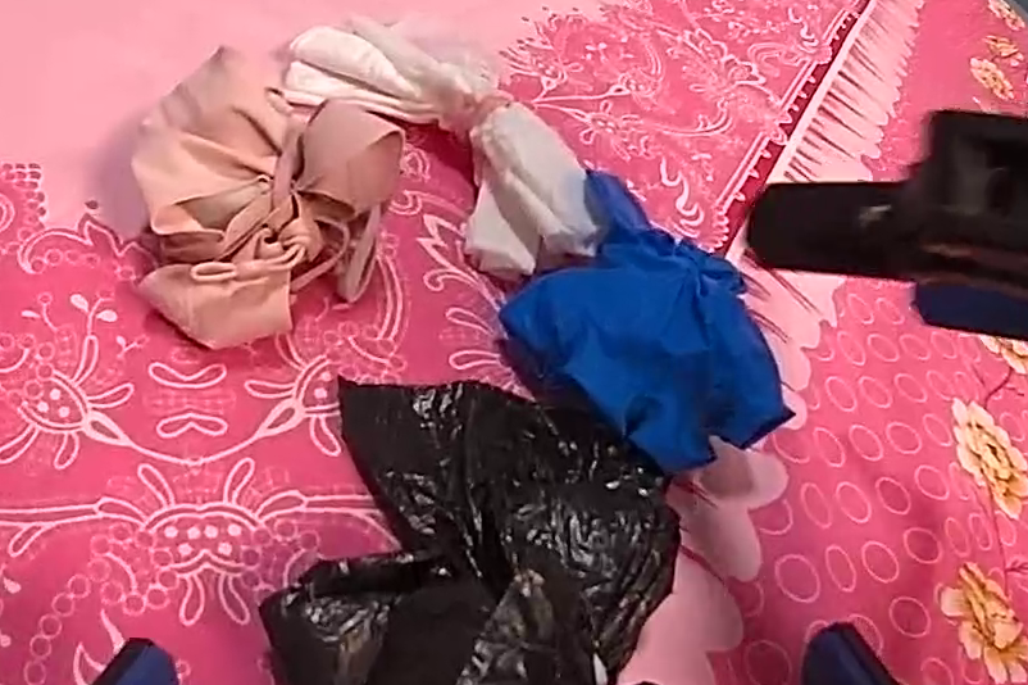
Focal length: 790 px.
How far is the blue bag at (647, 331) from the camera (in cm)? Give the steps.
True size ≈ 7.6 cm
Opposite edges: (552, 268), (785, 423)
Apparent size = √((785 − 552)² + (423 − 268)²) = 280 px
Distance from the camera = focal length × true size ÷ apparent size = 790 × 7.6 ÷ 280 = 21.4 cm
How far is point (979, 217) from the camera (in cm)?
9.0
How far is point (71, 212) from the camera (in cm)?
20.3
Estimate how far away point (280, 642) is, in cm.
13.8
